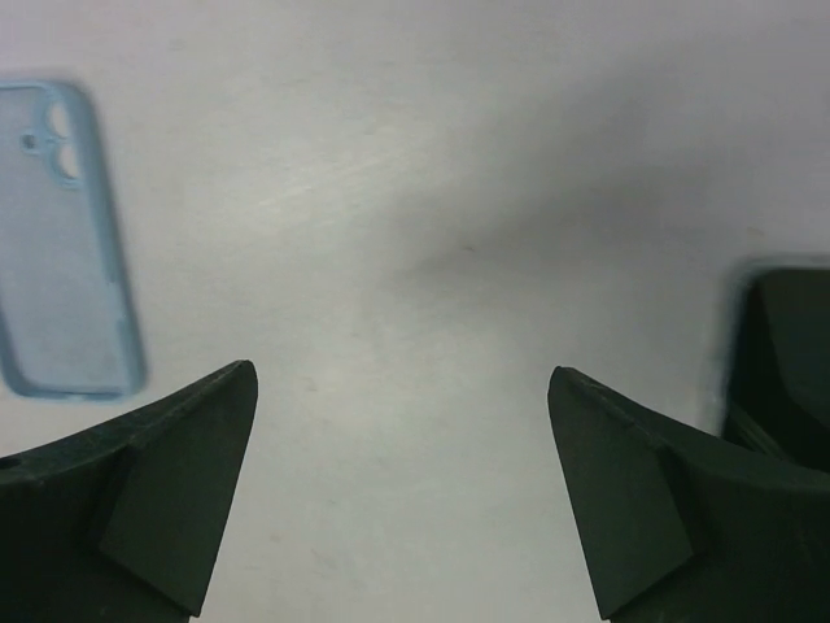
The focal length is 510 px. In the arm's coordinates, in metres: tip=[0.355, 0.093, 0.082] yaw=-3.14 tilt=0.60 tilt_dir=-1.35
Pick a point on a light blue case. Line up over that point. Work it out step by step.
Light blue case: pixel (68, 318)
Spot straight below the gripper: (431, 303)
Error right in the picture ≈ -0.183 m
Error up in the picture ≈ -0.018 m
Picture right, in the arm's axes = (cos(yaw), sin(yaw)) = (cos(-3.14), sin(-3.14)) = (-1.000, -0.002)
Picture up, in the arm's axes = (-sin(yaw), cos(yaw)) = (0.002, -1.000)
Move = error right * picture right + error up * picture up = -0.183 * (-1.000, -0.002) + (-0.018) * (0.002, -1.000) = (0.183, 0.018) m
New position = tip + move = (0.355, 0.093) + (0.183, 0.018) = (0.538, 0.111) m
Length of the move = sqrt(0.183^2 + 0.018^2) = 0.184 m
Already lined up (within 0.02 m)? 0.184 >= 0.02, so no
